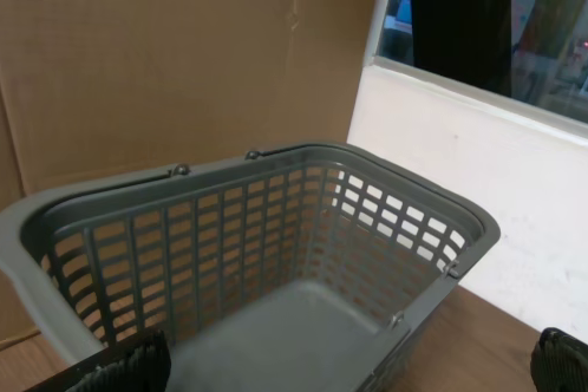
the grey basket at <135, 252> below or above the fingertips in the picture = above
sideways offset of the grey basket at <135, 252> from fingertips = left: 8.6 in
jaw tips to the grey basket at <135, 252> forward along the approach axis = 10.2 in
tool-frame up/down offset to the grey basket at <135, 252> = down: 5.3 in
